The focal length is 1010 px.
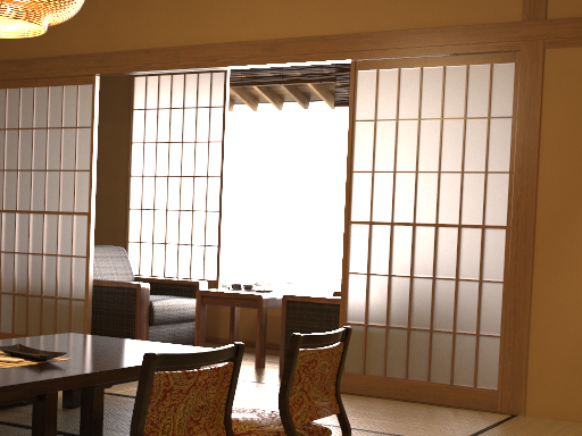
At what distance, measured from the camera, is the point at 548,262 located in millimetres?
5335

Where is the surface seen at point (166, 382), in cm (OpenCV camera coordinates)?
(-38, 50, 305)

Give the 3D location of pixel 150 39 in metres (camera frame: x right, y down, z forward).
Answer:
(-0.91, -1.16, 6.60)

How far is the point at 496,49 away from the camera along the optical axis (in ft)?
18.1

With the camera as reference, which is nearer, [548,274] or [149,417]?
[149,417]

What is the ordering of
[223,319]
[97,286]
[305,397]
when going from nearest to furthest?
[305,397] < [97,286] < [223,319]

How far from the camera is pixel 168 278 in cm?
787

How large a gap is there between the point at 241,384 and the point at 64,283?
4259 mm

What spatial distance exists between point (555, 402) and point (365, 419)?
1041 mm

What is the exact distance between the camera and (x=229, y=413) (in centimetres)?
337

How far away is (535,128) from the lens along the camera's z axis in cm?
538

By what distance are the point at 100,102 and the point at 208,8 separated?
9.21 feet

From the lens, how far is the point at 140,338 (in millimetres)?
7025

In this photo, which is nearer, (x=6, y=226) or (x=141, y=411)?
(x=141, y=411)

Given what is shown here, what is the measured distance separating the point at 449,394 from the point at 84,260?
5.06 metres

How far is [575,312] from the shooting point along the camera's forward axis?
5.26 metres

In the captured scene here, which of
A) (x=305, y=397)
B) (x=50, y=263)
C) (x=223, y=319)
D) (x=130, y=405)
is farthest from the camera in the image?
(x=50, y=263)

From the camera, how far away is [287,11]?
20.1 feet

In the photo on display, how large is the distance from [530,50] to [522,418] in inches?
76.2

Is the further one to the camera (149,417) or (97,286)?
(97,286)

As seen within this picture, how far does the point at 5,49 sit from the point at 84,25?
2.42 ft

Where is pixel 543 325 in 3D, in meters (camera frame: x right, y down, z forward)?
(1.33, 0.57, 5.33)

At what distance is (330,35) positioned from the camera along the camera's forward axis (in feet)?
19.6
